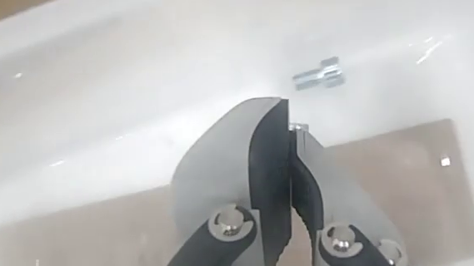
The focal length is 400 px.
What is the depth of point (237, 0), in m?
0.18
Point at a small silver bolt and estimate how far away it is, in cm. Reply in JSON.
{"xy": [319, 81], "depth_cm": 18.1}
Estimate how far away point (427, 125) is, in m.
0.18
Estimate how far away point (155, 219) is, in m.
0.18
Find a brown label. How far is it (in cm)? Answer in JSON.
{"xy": [402, 198], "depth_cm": 17.5}
